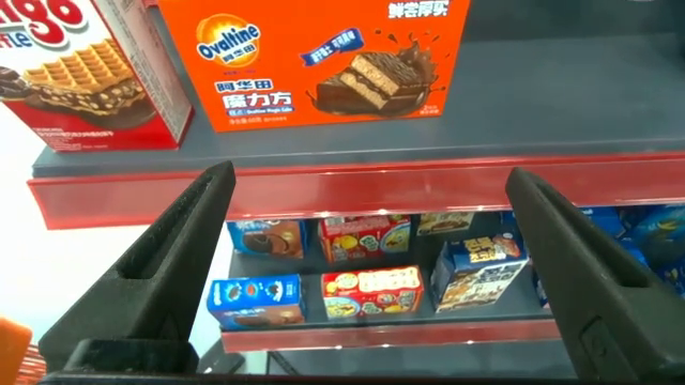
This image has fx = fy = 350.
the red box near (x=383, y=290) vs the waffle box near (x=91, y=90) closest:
The waffle box.
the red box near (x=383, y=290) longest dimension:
147 mm.
